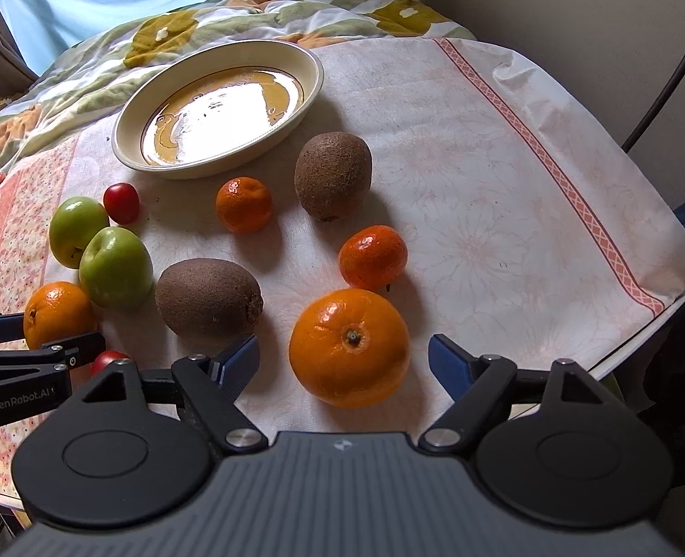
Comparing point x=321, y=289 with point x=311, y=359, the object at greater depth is point x=321, y=289.
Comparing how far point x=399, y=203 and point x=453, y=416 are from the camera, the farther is point x=399, y=203.
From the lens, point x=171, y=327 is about 7 inches away.
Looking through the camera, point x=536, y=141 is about 10 inches away.
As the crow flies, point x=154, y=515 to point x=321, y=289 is 7 inches.
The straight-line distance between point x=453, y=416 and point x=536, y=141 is 12 inches.
